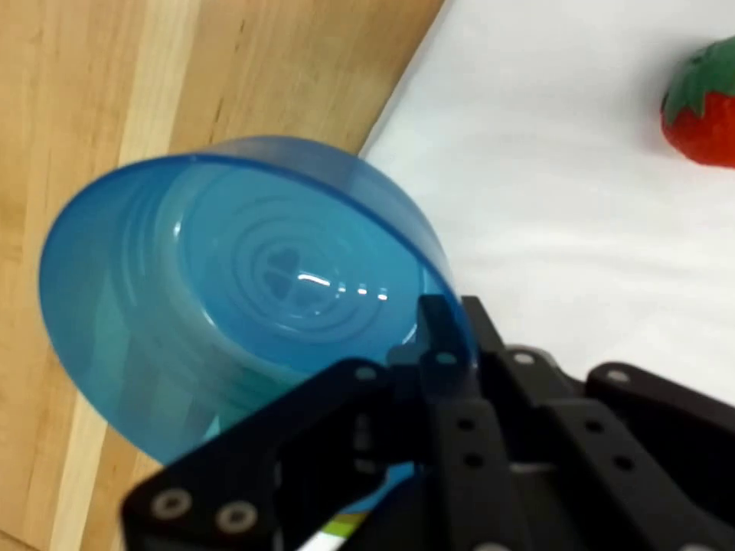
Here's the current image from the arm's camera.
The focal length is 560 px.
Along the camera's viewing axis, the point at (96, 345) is 0.184 m out.
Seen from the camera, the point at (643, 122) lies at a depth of 0.236 m.
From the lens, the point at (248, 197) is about 0.188 m away.
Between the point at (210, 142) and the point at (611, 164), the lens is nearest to the point at (611, 164).
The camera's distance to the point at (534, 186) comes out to 0.256 m.
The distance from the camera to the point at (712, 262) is 0.252 m.
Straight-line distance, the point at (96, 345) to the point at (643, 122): 0.228 m.
